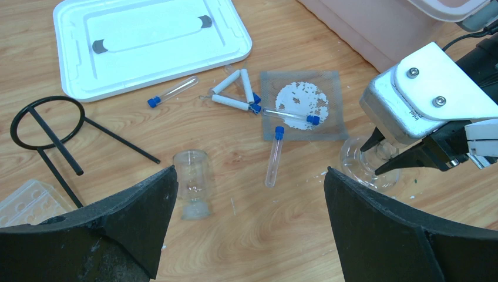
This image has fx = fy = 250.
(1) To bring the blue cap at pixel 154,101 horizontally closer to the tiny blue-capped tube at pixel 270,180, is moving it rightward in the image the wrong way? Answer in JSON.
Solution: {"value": "no"}
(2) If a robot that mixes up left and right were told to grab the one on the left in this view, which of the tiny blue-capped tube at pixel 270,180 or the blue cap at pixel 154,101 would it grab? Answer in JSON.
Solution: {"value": "the tiny blue-capped tube"}
